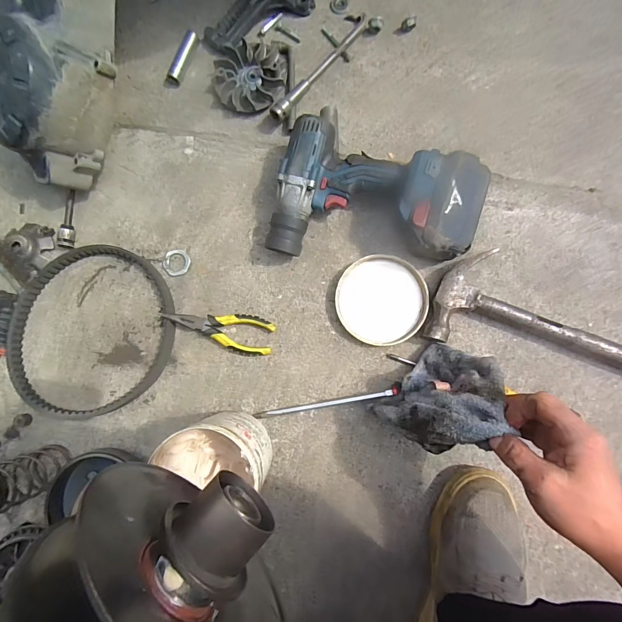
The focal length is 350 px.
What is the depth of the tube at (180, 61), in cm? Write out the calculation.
Edges: (193, 31), (171, 85)
Actual size across the line of sight ≈ 9.1 cm
Apparent size = sqrt((193 - 171)^2 + (85 - 31)^2) = 58 px
Depth = focal length * actual size / apparent size = 350 * 9.1 / 58 = 54.9 cm
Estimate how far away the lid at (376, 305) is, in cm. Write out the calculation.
Edges: (334, 300), (429, 300)
Actual size across the line of sight ≈ 13.3 cm
Apparent size = 429 - 334 = 95 px
Depth = focal length * actual size / apparent size = 350 * 13.3 / 95 = 49.0 cm
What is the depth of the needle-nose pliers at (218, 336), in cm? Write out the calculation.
Edges: (174, 314), (272, 332)
Actual size across the line of sight ≈ 13.9 cm
Apparent size = sqrt((272 - 174)^2 + (332 - 314)^2) = 100 px
Depth = focal length * actual size / apparent size = 350 * 13.9 / 100 = 48.6 cm
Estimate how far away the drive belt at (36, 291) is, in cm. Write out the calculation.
Edges: (92, 244), (92, 418)
Actual size across the line of sight ≈ 24.9 cm
Apparent size = 418 - 244 = 174 px
Depth = focal length * actual size / apparent size = 350 * 24.9 / 174 = 50.1 cm
